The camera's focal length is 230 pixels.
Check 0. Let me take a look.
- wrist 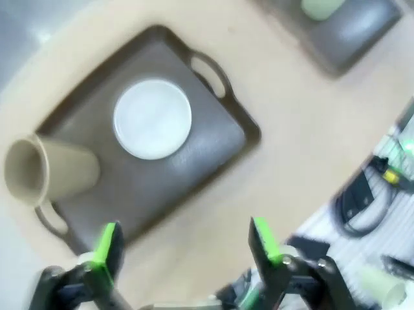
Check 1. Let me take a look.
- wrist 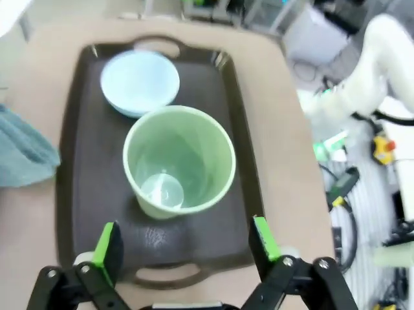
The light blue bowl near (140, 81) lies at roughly 35.3 centimeters from the camera.
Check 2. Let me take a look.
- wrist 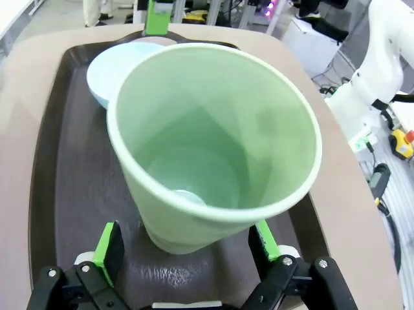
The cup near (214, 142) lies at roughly 15.1 centimeters from the camera.
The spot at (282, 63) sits 43.0 centimeters from the camera.
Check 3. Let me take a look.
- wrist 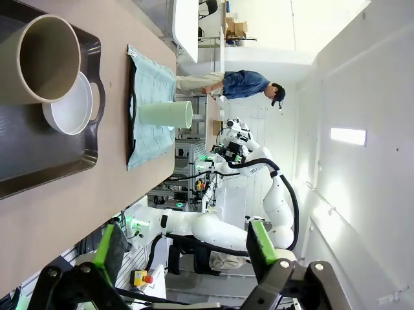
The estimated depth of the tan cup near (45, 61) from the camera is 21.5 centimeters.
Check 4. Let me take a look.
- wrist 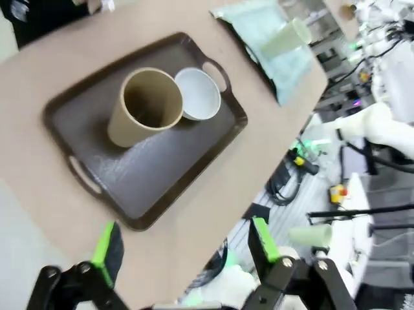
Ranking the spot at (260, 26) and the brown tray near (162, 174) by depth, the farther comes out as the spot at (260, 26).
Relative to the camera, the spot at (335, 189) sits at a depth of 104.1 centimeters.
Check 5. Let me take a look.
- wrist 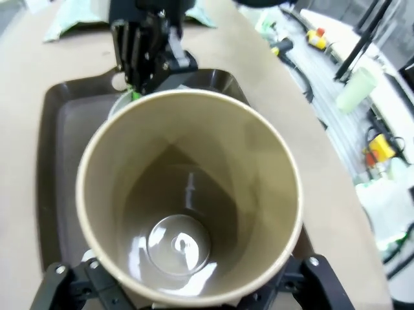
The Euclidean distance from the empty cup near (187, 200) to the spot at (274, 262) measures 9.9 centimeters.
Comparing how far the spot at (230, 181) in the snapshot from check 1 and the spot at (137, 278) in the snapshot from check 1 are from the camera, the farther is the spot at (137, 278) in the snapshot from check 1.
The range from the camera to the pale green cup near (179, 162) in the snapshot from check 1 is 29.6 centimeters.
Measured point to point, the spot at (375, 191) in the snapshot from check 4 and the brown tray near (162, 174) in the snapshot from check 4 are 388.3 centimeters apart.
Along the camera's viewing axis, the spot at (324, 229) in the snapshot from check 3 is 315.4 centimeters out.
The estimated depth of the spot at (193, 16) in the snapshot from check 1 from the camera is 180.0 centimeters.
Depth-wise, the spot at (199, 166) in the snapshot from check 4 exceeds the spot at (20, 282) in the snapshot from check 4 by 21.7 centimeters.
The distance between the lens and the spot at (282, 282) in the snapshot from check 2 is 8.2 centimeters.
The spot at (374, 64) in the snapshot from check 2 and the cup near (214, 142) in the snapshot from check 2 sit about 47.5 centimeters from each other.
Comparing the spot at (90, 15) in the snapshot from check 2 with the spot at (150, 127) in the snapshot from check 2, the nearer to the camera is the spot at (150, 127) in the snapshot from check 2.
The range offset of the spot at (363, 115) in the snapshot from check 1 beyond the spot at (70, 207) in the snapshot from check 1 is 20.8 centimeters.
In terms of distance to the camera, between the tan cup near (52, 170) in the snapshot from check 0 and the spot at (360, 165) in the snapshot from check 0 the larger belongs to the spot at (360, 165) in the snapshot from check 0.
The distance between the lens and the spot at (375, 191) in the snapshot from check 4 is 303.5 centimeters.
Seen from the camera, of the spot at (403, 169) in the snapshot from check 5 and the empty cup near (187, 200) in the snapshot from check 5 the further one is the spot at (403, 169) in the snapshot from check 5.
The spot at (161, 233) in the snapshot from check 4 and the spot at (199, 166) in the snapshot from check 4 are 16.1 centimeters apart.
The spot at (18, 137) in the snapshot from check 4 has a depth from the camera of 32.0 centimeters.
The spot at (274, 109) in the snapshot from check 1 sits 44.5 centimeters from the camera.
